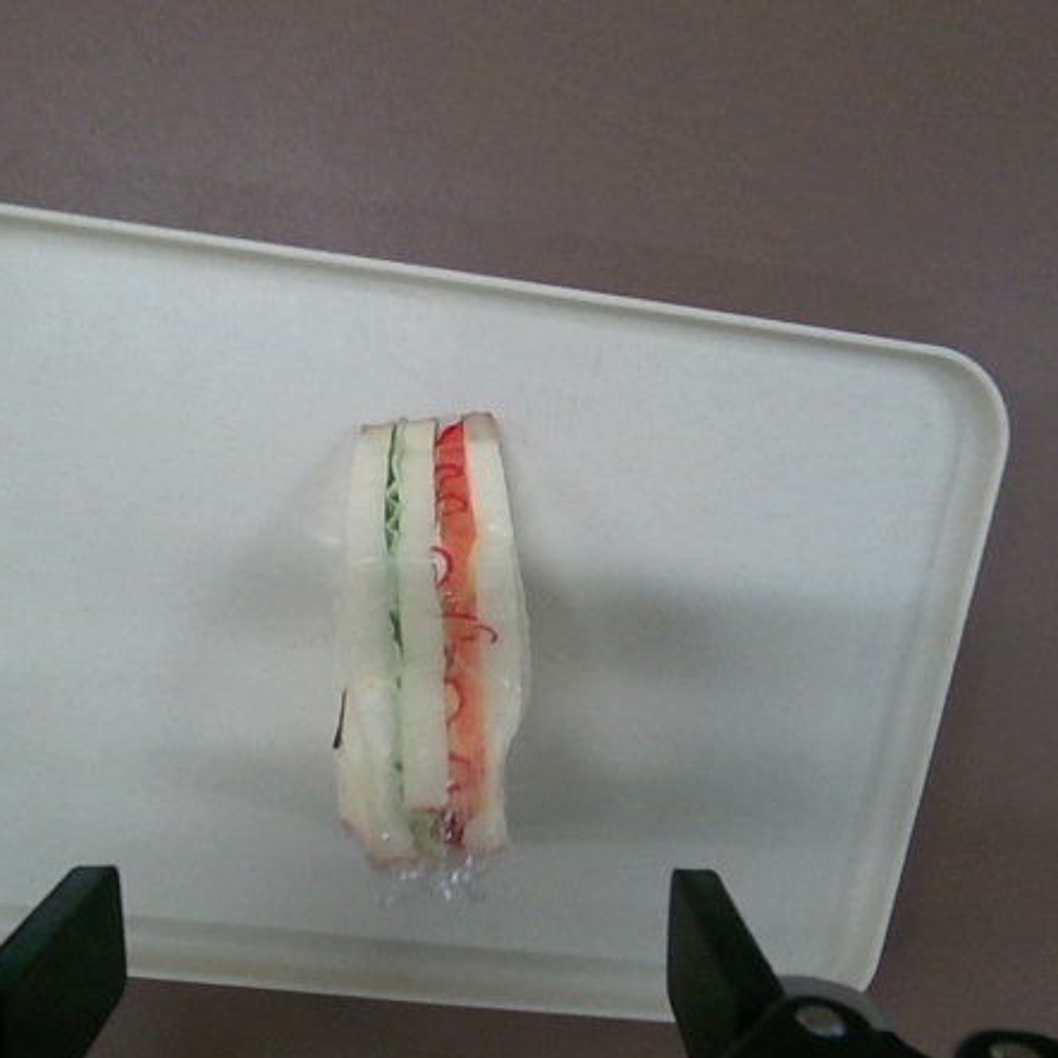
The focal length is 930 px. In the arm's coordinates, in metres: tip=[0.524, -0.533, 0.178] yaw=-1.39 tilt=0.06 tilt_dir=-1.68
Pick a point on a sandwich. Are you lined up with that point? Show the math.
Sandwich: pixel (433, 660)
Going straight down, the gripper lands at: (407, 725)
Error right in the picture: about 0.008 m
Error up in the picture: about 0.014 m
Picture right, in the arm's axes = (cos(yaw), sin(yaw)) = (cos(-1.39), sin(-1.39)) = (0.180, -0.984)
Picture up, in the arm's axes = (-sin(yaw), cos(yaw)) = (0.984, 0.180)
Move = error right * picture right + error up * picture up = 0.008 * (0.180, -0.984) + 0.014 * (0.984, 0.180) = (0.015, -0.005) m
Target = tip + move = (0.524, -0.533) + (0.015, -0.005) = (0.539, -0.538) m
Length of the move = sqrt(0.015^2 + (-0.005)^2) = 0.016 m
Lined up (within 0.02 m)? 0.016 < 0.02, so yes
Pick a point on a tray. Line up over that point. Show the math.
Tray: pixel (87, 476)
Going straight down, the gripper lands at: (407, 725)
Error right in the picture: about -0.108 m
Error up in the picture: about 0.062 m
Picture right, in the arm's axes = (cos(yaw), sin(yaw)) = (cos(-1.39), sin(-1.39)) = (0.180, -0.984)
Picture up, in the arm's axes = (-sin(yaw), cos(yaw)) = (0.984, 0.180)
Move = error right * picture right + error up * picture up = -0.108 * (0.180, -0.984) + 0.062 * (0.984, 0.180) = (0.042, 0.117) m
Target = tip + move = (0.524, -0.533) + (0.042, 0.117) = (0.566, -0.416) m
Length of the move = sqrt(0.042^2 + 0.117^2) = 0.124 m
Already lined up (within 0.02 m)? 0.124 >= 0.02, so no
